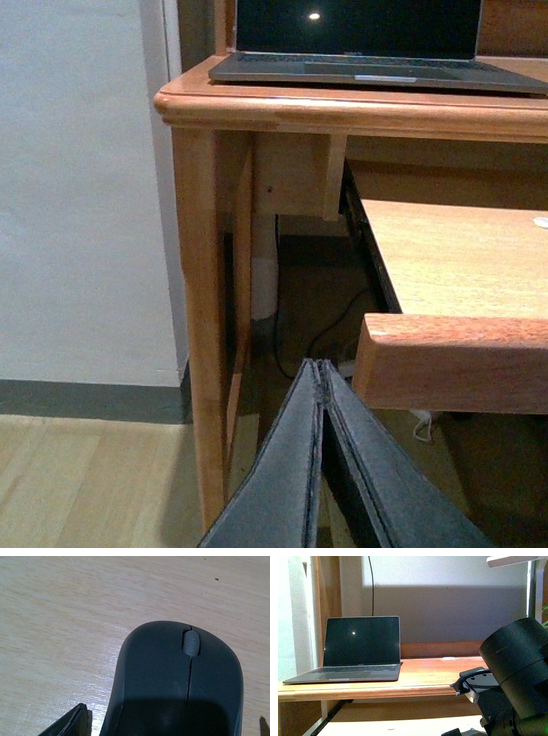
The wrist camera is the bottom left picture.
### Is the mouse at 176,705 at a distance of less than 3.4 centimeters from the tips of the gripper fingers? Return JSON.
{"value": true}

